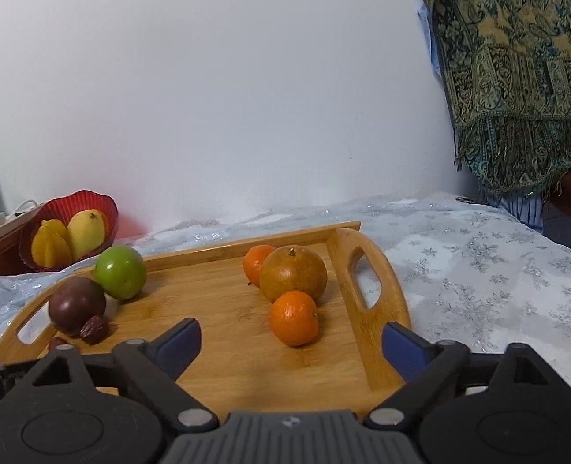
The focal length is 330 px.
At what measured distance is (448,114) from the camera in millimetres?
615

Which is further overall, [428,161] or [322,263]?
[428,161]

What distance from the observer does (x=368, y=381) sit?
174 mm

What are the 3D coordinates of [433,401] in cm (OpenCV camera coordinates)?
(3.4, 3.8, 6.2)

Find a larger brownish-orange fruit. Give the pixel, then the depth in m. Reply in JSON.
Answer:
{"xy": [292, 273], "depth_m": 0.239}

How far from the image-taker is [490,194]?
0.487 metres

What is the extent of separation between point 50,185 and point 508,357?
869mm

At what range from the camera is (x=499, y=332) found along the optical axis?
194 mm

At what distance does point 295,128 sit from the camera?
62.7 cm

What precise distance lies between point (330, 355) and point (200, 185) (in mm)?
533

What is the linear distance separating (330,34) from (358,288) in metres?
0.533

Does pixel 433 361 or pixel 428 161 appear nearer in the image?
pixel 433 361

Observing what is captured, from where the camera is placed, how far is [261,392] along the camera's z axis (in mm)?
183

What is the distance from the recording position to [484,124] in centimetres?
47.8

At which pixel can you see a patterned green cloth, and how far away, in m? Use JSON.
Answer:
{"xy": [525, 72], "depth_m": 0.469}

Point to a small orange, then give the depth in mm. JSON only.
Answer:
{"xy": [294, 317], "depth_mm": 205}

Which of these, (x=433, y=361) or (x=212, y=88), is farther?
(x=212, y=88)

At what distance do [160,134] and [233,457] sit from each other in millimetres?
673

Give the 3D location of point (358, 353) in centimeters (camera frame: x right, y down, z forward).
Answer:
(4.7, 7.9, 19.9)

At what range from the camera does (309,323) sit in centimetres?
20.6
